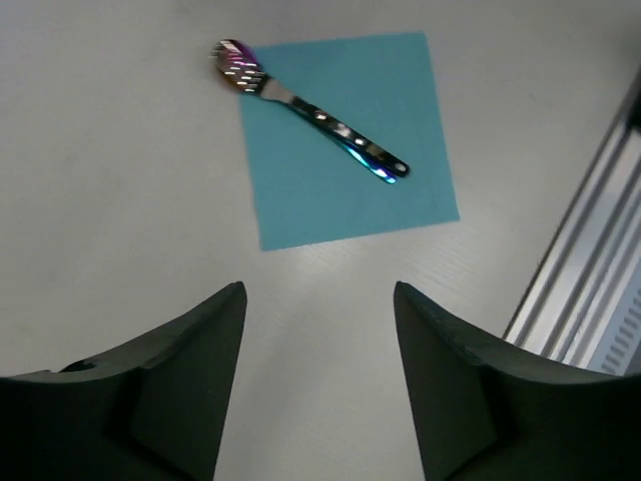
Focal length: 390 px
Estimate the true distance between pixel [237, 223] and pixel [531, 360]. My estimate is 312 millimetres.
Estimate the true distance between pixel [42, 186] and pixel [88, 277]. My estimate is 91 millimetres.
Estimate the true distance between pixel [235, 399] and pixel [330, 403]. My estimate is 86 millimetres.
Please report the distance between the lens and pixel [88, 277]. Maybe 347 millimetres.
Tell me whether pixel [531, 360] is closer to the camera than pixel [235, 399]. Yes.
